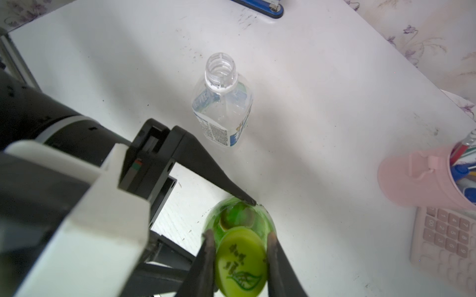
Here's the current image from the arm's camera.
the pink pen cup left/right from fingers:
right 0.287m
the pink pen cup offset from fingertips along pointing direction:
0.162m
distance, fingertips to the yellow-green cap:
0.012m
